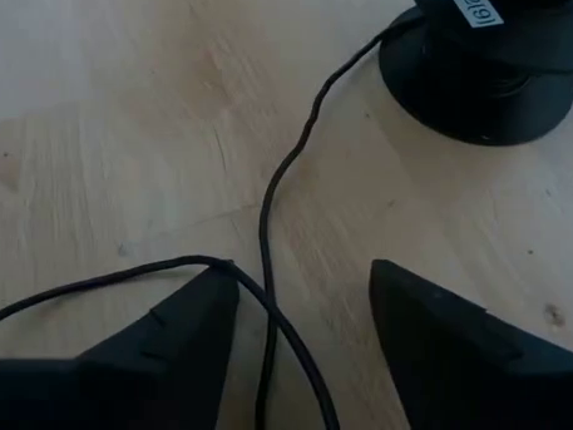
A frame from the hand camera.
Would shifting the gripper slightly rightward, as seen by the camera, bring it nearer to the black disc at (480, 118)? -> yes
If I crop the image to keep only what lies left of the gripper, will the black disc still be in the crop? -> no
